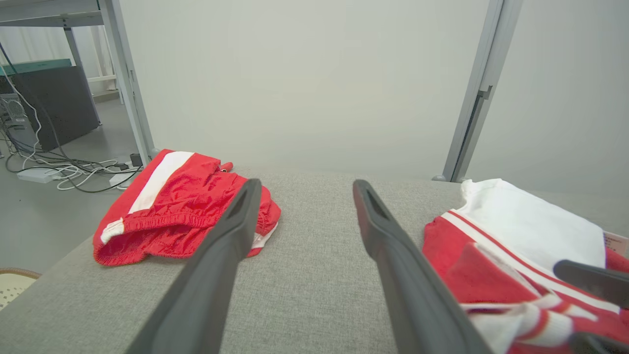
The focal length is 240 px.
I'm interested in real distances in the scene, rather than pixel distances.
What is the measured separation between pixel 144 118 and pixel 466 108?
100.4 centimetres

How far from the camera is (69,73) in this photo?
1361 mm

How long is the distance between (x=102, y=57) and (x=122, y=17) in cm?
240.0

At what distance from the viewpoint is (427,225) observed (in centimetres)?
29.3

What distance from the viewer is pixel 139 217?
0.27 meters

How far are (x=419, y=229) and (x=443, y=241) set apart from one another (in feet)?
0.14

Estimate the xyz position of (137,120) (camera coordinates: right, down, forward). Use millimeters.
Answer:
(-672, -200, 910)

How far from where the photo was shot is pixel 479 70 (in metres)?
0.57

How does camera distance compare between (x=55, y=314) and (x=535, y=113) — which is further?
(x=535, y=113)

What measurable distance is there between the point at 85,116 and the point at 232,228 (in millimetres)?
2057

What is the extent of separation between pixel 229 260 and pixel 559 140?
871 mm

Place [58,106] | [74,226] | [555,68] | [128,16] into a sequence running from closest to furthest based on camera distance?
[555,68] → [128,16] → [74,226] → [58,106]

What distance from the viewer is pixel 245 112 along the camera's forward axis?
0.73m

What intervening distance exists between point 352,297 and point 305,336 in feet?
0.17

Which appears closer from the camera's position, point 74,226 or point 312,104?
point 312,104

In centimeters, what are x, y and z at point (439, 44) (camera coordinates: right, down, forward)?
(30.5, -30.7, 56.4)

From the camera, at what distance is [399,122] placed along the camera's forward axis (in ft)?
2.17

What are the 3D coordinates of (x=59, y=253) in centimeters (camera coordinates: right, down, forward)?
(-85.9, 27.6, 77.5)

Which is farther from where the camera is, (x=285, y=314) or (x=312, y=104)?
(x=312, y=104)

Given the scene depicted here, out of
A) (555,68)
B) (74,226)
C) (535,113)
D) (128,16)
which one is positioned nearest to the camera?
(555,68)

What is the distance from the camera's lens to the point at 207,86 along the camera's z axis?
71.9 cm

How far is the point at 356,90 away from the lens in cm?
64.6

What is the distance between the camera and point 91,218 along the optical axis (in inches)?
36.77
